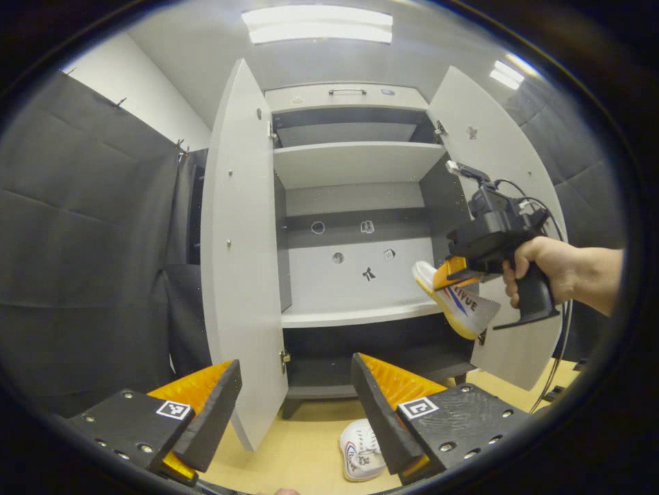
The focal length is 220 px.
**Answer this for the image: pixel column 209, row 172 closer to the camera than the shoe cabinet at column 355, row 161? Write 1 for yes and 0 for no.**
1

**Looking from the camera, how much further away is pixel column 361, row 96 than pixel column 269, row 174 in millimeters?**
About 104 mm further away.

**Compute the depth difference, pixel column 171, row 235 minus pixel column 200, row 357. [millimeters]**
I'd say 174 mm.

